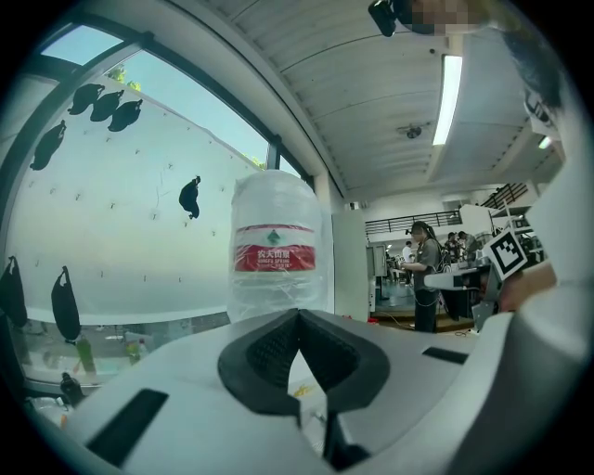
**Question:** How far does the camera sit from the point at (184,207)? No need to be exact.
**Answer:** 68 cm

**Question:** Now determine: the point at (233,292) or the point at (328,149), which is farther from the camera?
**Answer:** the point at (328,149)

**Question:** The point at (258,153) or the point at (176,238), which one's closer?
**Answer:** the point at (176,238)

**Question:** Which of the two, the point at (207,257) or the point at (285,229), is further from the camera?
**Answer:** the point at (207,257)

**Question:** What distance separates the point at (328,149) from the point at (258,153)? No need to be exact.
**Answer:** 122 cm

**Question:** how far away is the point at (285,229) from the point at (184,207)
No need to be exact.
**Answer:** 75 cm

